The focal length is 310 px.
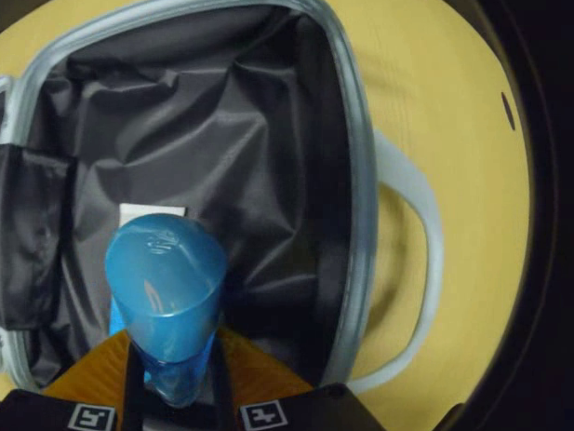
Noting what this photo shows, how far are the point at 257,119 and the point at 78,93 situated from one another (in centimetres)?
16.0

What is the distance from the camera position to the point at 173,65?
18.9 cm

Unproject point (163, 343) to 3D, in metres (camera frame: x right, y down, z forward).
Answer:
(-0.033, 0.042, 0.076)

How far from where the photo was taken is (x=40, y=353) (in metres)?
0.19

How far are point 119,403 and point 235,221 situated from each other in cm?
13.9

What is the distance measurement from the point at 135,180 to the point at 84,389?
0.17 meters

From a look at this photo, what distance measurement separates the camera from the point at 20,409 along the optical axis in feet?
0.14

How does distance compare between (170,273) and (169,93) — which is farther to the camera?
(169,93)

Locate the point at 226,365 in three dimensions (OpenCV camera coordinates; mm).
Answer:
(-18, 65, 103)

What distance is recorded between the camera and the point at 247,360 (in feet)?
0.35

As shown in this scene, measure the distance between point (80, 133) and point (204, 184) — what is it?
0.415 feet

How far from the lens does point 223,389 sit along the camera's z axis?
0.09m

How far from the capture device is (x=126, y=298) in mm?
67

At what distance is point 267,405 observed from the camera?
7.4 centimetres

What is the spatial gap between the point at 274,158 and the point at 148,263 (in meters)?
0.13

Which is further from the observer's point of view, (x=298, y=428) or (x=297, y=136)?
(x=297, y=136)

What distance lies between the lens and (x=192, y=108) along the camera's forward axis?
19.4 centimetres

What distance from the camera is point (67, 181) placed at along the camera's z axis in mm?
199

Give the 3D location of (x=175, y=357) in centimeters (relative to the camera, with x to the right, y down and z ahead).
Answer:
(-3.2, 5.3, 8.5)

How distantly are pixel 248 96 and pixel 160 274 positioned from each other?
0.526 feet

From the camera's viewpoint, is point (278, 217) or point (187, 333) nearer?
point (187, 333)
